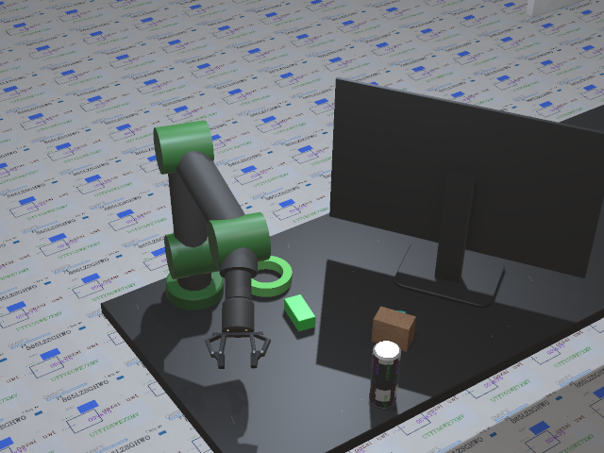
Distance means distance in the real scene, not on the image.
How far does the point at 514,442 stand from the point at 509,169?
3.507 ft

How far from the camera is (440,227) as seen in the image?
2387 millimetres

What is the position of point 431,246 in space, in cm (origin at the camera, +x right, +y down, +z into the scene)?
(29.7, 4.6, 252.2)

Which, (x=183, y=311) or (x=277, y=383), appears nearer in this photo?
(x=277, y=383)

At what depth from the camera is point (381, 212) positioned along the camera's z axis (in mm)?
2421

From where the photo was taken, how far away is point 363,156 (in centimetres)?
235.2

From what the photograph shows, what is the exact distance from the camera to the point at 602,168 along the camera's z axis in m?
2.162

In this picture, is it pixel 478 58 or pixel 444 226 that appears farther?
pixel 478 58

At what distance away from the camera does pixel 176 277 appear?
2.305 metres

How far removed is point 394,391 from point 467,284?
1.335 feet

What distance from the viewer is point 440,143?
226.5 centimetres

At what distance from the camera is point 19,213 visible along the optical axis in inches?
149.87

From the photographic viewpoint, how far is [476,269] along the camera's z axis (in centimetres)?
246.0

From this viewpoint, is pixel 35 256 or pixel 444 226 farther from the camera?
pixel 35 256

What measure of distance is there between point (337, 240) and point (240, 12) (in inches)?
107.86

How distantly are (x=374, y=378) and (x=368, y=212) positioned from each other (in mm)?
467

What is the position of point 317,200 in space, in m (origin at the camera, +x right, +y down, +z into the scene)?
(0.055, -0.092, 3.907)

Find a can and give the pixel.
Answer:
[384, 374]
